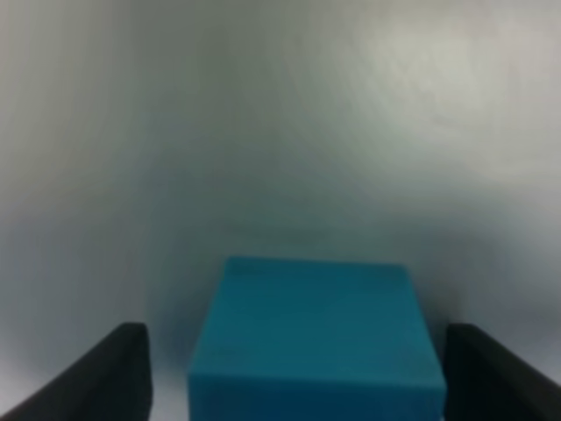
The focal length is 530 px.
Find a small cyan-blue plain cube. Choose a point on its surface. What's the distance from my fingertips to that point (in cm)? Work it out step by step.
Where the fingertips would meet: at (300, 343), depth ≈ 12.4 cm
Small cyan-blue plain cube: at (307, 341), depth ≈ 9.7 cm
Forward = object depth - fingertip depth = 9.7 - 12.4 = -2.7 cm
Right of the fingertips ≈ 0.1 cm
Down from the fingertips ≈ -0.7 cm
Straight-line distance = √(forward² + right² + down²) = √((-2.7)² + 0.1² + (-0.7)²) = 2.8 cm
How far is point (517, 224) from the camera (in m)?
0.110
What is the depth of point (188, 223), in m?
0.112
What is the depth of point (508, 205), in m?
0.108
